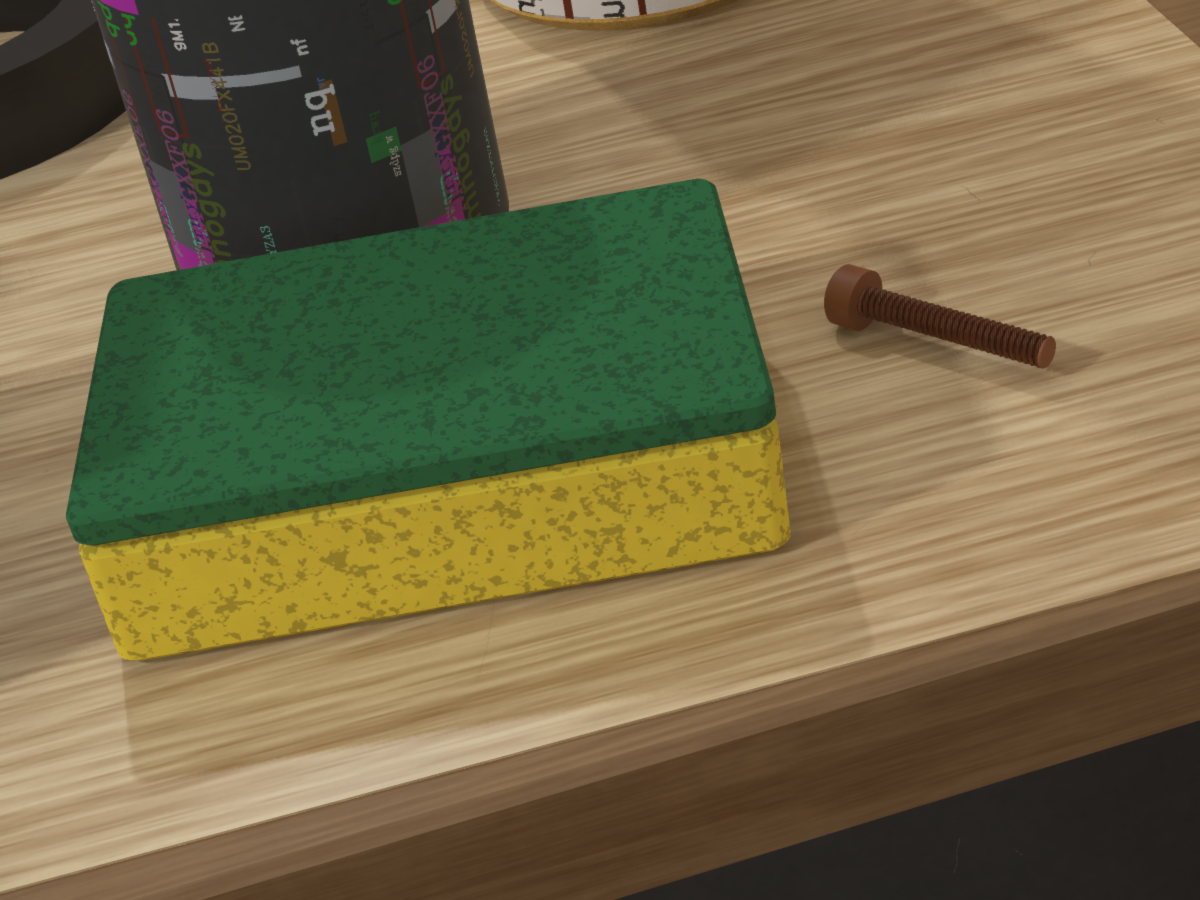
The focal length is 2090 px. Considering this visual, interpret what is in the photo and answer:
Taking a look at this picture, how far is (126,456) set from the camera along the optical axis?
33.2cm

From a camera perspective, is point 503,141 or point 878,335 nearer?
point 878,335

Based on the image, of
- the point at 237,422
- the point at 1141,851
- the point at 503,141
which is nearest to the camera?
the point at 237,422

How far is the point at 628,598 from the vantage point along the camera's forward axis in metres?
0.34

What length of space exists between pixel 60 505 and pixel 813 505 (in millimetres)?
137

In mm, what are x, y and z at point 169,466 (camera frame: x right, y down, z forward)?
(-68, 3, 328)

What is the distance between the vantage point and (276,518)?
32.5 centimetres

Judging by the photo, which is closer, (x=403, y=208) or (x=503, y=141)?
(x=403, y=208)

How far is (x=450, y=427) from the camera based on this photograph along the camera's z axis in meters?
0.33

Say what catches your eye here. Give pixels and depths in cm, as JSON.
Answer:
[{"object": "bolt", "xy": [869, 303], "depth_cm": 38.0}]

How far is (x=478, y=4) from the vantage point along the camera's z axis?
20.75 inches

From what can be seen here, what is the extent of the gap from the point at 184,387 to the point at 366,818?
8.4cm

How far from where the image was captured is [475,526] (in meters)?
0.33

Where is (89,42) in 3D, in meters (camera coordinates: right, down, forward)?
(-0.120, -0.096, 0.492)

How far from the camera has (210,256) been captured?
1.317 feet

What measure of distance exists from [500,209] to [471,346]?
0.272 ft

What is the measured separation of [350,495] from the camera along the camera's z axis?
32.2 cm

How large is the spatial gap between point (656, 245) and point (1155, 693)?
0.11 m
